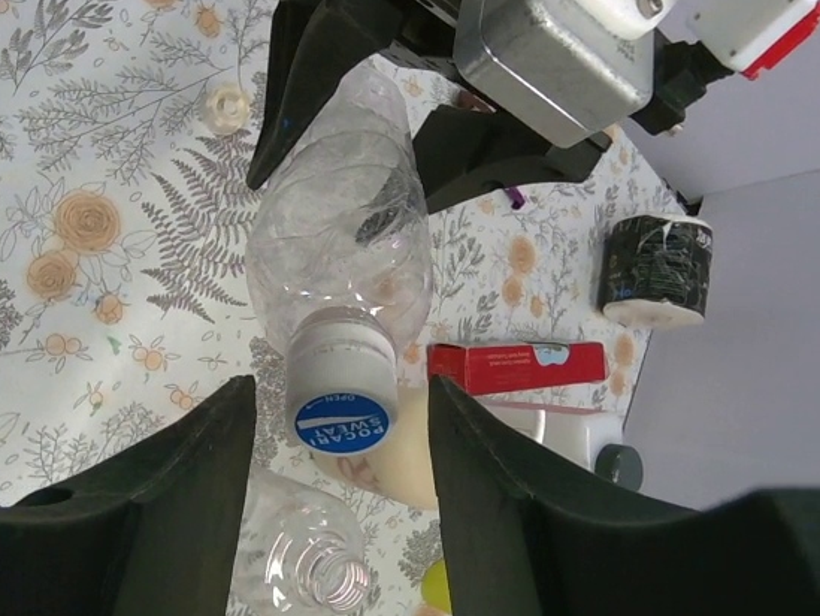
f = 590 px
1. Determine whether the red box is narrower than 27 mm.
no
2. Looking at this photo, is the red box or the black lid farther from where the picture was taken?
red box
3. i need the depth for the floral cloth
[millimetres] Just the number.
366
